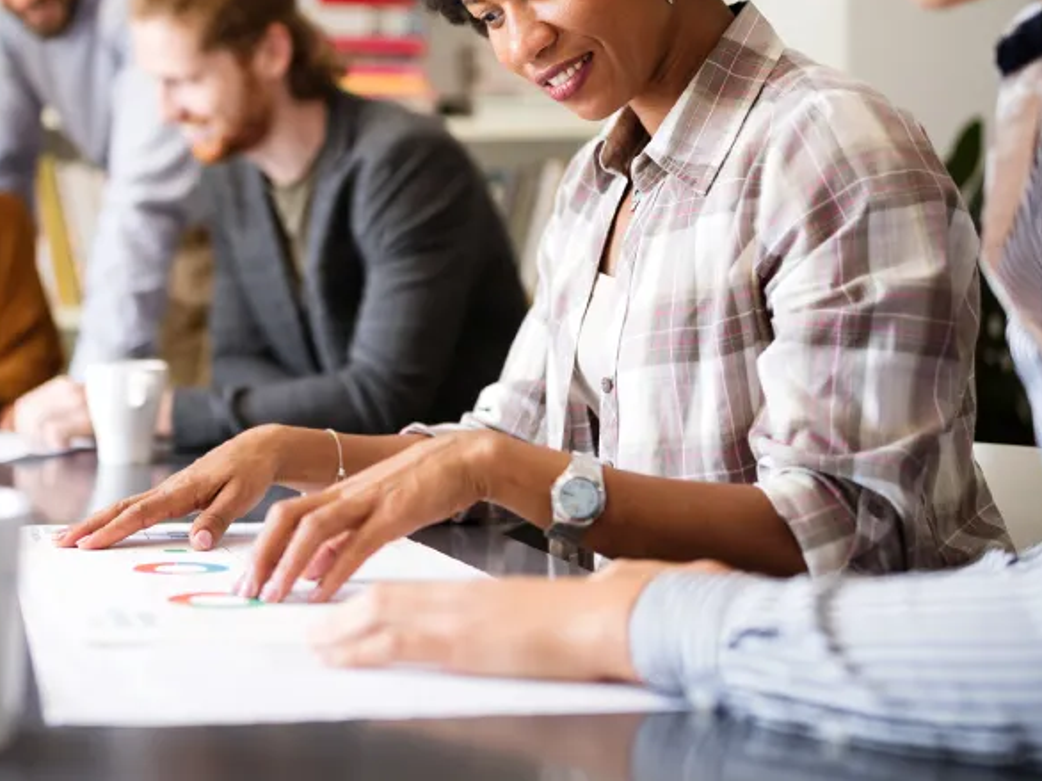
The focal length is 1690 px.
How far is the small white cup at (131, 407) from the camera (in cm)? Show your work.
Edges: (126, 360), (126, 468)
Real size ≈ 11.3 cm
Size in pixels = 468 - 360 = 108 px
Depth = focal length * real size / size in pixels = 1690 * 11.3 / 108 = 176.8 cm
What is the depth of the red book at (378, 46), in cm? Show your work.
Edges: (333, 47), (425, 48)
Real size ≈ 19.8 cm
Size in pixels = sqrt((425 - 333)^2 + (48 - 47)^2) = 92 px
Depth = focal length * real size / size in pixels = 1690 * 19.8 / 92 = 363.7 cm
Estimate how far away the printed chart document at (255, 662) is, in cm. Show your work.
Edges: (41, 704), (671, 704)
Real size ≈ 31.8 cm
Size in pixels = 671 - 41 = 630 px
Depth = focal length * real size / size in pixels = 1690 * 31.8 / 630 = 85.3 cm
